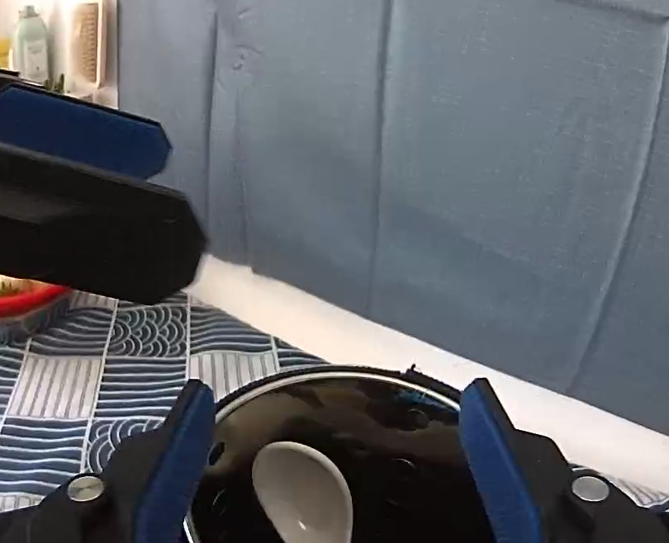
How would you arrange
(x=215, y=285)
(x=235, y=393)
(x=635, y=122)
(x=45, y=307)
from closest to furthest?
(x=235, y=393) → (x=635, y=122) → (x=45, y=307) → (x=215, y=285)

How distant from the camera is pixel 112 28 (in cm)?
53.0

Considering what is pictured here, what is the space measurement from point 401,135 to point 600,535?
0.351m

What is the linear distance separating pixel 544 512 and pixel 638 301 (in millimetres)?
311

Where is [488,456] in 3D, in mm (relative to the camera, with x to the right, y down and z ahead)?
(32, 38, 97)

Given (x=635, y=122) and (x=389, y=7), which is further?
(x=389, y=7)

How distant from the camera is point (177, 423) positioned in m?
0.097

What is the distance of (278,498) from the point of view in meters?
0.157

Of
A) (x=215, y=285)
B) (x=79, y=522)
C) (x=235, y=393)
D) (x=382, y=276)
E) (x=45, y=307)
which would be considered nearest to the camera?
(x=79, y=522)

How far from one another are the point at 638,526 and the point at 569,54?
1.015ft

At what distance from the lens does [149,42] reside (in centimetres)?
50.4

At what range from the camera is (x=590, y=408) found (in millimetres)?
376

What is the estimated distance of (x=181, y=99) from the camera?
507 millimetres

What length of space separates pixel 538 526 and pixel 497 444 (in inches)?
0.92

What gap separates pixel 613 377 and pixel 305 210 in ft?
1.004

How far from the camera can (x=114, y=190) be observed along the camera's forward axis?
6.7 cm

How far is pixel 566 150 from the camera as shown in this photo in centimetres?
31.6

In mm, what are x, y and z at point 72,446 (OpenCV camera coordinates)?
(-180, 122, 303)

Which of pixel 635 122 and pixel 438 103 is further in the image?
pixel 438 103

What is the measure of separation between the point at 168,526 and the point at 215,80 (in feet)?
1.524

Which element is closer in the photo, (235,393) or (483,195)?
(235,393)

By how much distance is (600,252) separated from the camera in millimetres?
328

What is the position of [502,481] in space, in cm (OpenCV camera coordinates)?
(3.2, 4.0, 8.8)
